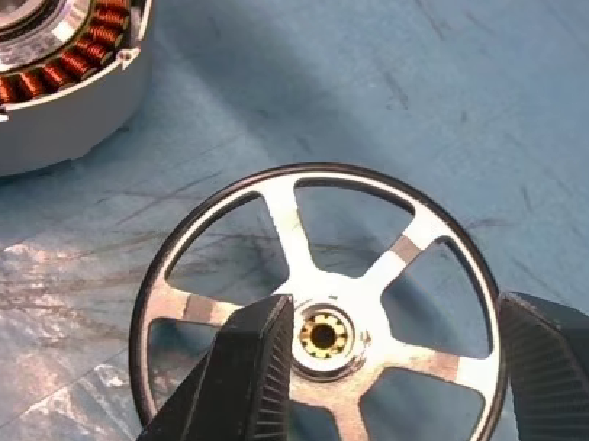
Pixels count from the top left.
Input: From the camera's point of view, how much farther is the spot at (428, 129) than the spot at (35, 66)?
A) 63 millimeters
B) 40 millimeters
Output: A) 63 millimeters
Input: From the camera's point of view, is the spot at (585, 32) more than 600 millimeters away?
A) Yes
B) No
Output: B) No
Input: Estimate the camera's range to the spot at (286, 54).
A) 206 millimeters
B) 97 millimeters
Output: A) 206 millimeters
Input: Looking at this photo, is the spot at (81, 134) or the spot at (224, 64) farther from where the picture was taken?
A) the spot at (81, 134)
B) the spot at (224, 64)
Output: B) the spot at (224, 64)
